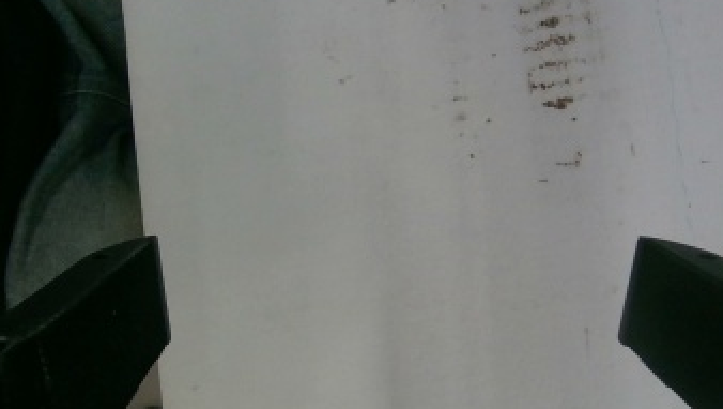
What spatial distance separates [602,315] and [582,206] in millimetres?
61

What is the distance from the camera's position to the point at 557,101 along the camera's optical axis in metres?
0.26

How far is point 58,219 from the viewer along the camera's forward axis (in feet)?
1.17

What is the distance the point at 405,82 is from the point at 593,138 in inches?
4.27

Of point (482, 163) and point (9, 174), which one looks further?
point (9, 174)

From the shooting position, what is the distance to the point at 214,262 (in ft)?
0.85

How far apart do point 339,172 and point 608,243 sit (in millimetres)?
153

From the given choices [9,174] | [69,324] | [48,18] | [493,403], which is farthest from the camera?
[48,18]

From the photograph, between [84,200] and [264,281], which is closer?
[264,281]

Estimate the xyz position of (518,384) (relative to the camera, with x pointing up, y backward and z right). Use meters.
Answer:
(-0.098, -0.252, 0.086)

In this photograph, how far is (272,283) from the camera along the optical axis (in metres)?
0.26

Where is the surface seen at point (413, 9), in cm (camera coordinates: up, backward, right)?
(10.9, -26.7, 2.9)

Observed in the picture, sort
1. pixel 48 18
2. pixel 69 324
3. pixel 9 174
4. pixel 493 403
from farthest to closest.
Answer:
1. pixel 48 18
2. pixel 9 174
3. pixel 493 403
4. pixel 69 324

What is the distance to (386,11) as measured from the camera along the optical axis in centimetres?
26.7

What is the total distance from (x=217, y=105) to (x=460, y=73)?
0.14 metres

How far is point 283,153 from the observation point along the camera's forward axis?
0.26m

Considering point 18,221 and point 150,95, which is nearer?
point 150,95

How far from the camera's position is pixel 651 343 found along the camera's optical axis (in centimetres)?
8.9

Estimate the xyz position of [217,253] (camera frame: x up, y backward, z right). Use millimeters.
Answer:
(-28, -258, -81)

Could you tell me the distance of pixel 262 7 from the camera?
268mm

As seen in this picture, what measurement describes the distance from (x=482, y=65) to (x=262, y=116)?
12.7 centimetres

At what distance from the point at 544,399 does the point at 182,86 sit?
10.48 inches

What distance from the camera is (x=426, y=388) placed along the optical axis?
252 millimetres
